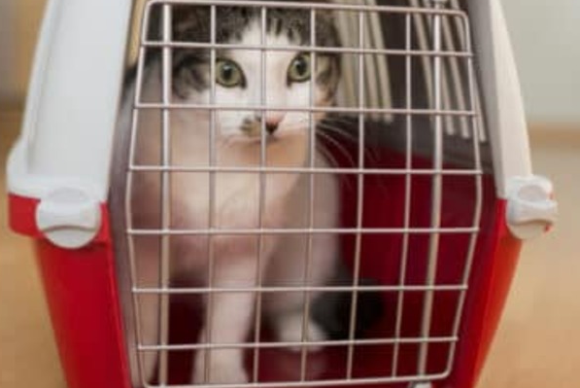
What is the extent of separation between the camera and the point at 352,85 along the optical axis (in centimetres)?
125

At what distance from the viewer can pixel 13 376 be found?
989 millimetres

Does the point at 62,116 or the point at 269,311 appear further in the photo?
the point at 269,311

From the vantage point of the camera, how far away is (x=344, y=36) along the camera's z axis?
1176mm

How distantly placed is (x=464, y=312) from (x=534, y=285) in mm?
773

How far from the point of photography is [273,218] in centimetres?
93

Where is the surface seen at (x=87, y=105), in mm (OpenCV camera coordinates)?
(-164, -72, 672)

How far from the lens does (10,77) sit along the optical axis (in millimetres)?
3209

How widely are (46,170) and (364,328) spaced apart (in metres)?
0.47

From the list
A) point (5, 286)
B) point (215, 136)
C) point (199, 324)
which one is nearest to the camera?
point (215, 136)

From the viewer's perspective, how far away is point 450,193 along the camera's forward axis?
2.92 ft

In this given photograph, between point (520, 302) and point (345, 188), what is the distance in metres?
0.46

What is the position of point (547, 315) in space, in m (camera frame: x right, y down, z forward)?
(0.40, 0.19, 1.33)

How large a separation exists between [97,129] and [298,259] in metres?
0.40

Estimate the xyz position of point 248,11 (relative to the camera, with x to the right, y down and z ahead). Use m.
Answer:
(-0.05, -0.20, 0.90)

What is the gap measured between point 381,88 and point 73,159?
58cm

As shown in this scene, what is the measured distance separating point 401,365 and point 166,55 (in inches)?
17.3

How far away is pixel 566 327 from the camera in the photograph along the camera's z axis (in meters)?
1.27

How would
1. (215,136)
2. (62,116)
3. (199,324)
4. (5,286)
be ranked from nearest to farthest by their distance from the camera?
(62,116)
(215,136)
(199,324)
(5,286)

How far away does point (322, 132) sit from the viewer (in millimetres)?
990

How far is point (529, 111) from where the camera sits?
4.05 meters

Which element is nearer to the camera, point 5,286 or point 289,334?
point 289,334
